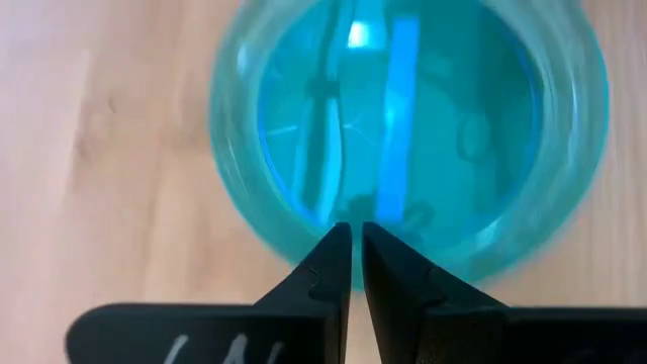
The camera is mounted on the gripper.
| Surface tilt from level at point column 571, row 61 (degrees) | 5 |
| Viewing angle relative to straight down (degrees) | 10 |
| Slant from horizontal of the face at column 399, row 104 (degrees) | 1 |
